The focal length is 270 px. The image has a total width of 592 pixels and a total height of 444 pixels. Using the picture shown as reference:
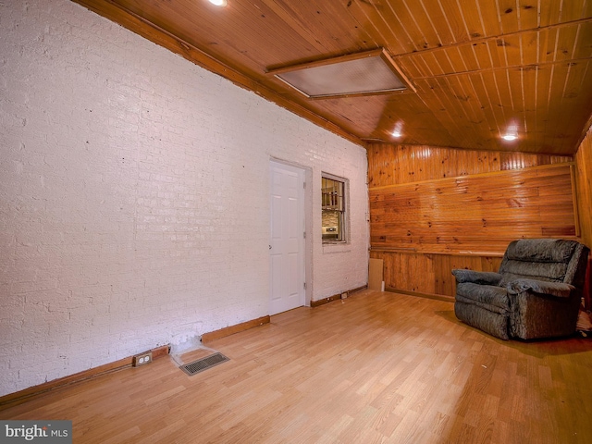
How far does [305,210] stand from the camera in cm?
446

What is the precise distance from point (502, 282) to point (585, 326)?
81 centimetres

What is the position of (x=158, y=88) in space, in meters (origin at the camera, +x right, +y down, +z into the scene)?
(-1.33, -1.30, 2.67)

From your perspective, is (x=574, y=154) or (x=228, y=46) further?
(x=574, y=154)

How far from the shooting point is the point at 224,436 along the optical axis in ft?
5.08

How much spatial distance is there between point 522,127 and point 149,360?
4.65 m

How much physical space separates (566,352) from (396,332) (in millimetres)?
1505

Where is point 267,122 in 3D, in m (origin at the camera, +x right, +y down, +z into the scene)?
(-0.38, -1.34, 3.71)

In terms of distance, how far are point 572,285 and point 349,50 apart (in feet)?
10.7

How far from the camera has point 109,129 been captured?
7.65ft

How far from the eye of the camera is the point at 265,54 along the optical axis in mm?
2811

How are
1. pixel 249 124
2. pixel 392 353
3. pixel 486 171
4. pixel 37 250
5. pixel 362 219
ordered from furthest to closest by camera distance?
pixel 362 219 > pixel 486 171 > pixel 249 124 > pixel 392 353 > pixel 37 250

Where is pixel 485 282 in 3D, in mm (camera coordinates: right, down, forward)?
(2470, 791, 3584)

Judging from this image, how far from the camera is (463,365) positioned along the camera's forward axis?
236 cm

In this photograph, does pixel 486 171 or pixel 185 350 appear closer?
pixel 185 350

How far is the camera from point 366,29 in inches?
83.1

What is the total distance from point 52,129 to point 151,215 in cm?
93

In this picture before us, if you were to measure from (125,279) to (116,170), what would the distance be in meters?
0.94

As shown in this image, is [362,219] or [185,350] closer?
[185,350]

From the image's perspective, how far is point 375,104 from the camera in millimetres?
3559

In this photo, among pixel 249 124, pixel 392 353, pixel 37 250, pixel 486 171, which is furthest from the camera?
pixel 486 171

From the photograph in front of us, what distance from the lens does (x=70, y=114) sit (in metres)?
2.14

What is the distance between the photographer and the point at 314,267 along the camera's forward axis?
14.4ft
